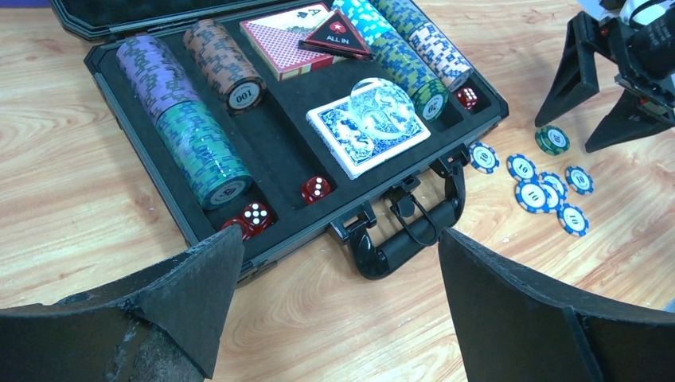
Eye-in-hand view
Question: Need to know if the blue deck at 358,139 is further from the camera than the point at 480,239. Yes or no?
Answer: No.

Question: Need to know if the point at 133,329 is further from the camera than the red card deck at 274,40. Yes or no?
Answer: No.

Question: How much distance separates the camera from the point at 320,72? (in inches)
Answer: 12.0 inches.

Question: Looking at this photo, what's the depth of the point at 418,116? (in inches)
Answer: 12.4 inches.

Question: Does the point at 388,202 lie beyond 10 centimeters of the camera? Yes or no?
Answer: Yes.

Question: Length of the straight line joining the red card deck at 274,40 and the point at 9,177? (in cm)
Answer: 22.5 centimeters.

